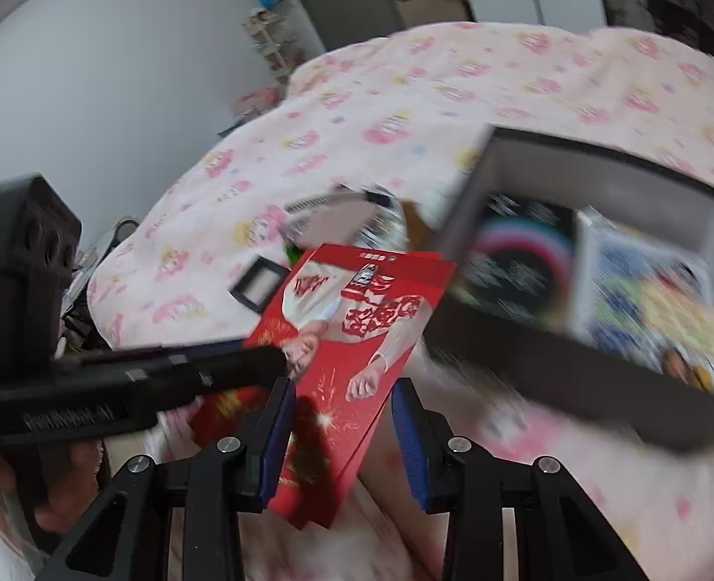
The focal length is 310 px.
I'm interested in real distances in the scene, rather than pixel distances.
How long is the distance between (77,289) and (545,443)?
1.65 meters

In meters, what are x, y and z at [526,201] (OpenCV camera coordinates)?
(0.178, -0.094, 0.281)

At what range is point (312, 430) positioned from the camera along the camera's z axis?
110 mm

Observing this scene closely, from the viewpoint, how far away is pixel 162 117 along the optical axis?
156.2cm

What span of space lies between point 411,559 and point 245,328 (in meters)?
0.30

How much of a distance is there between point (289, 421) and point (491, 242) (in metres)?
0.24

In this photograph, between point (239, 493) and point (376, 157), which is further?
point (376, 157)

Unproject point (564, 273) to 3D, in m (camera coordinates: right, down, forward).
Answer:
(0.179, -0.016, 0.224)

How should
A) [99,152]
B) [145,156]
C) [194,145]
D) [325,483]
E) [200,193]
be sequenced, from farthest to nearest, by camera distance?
[194,145], [145,156], [99,152], [200,193], [325,483]

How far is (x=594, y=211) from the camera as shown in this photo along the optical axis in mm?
251

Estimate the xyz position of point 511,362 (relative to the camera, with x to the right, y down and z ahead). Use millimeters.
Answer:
(106, 48, 190)

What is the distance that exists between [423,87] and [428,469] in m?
0.73

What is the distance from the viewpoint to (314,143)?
23.56 inches

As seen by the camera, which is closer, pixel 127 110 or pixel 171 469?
pixel 171 469

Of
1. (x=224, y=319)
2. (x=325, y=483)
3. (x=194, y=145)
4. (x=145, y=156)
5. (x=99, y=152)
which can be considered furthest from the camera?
(x=194, y=145)

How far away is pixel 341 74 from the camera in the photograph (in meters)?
0.83

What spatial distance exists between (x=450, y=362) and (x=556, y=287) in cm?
11.2

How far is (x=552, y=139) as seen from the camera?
9.69 inches

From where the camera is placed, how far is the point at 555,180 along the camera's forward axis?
27.9cm

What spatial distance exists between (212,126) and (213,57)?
58.2 cm

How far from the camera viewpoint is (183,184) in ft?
2.24

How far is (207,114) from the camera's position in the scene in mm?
1806
